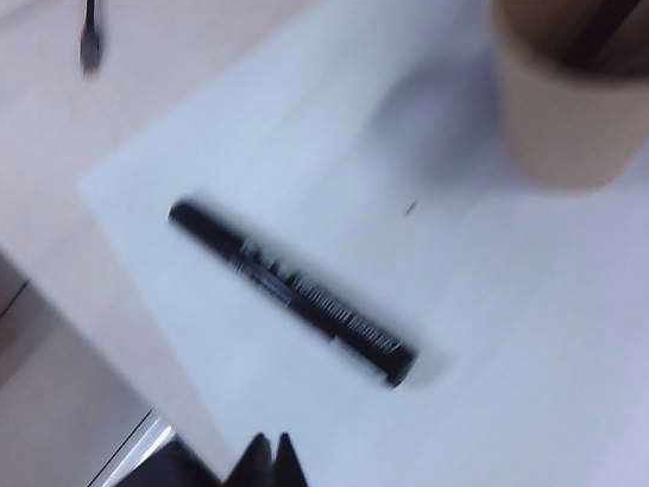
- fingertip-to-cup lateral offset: 9.0cm to the right
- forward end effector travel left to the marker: 12.2cm
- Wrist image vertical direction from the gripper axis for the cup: up
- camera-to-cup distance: 18.4cm
